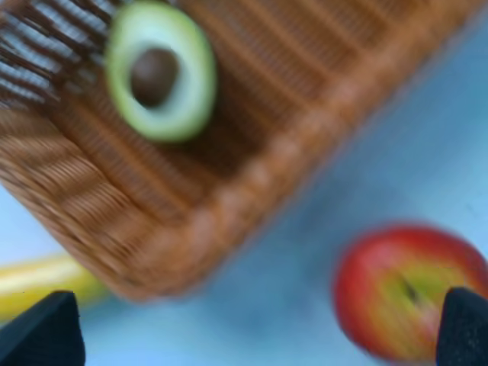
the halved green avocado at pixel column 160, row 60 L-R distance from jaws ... left: 1.8 inches
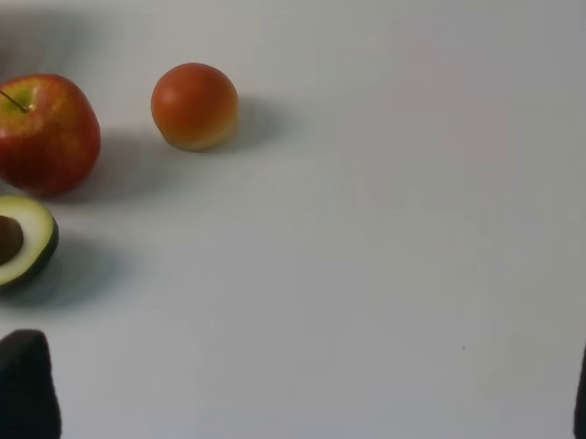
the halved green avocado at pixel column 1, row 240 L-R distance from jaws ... left: 6.8 inches
